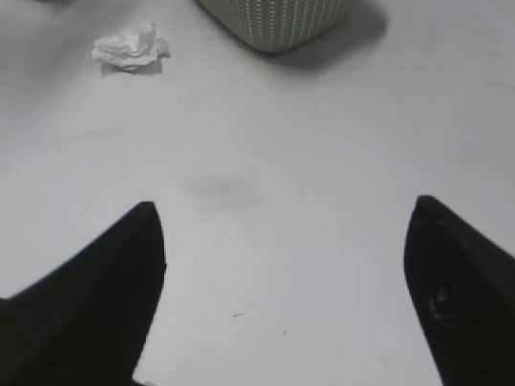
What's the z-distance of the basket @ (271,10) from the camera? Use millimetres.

385 mm

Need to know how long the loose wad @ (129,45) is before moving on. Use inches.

2.5 in

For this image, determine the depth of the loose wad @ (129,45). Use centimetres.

42.8 cm

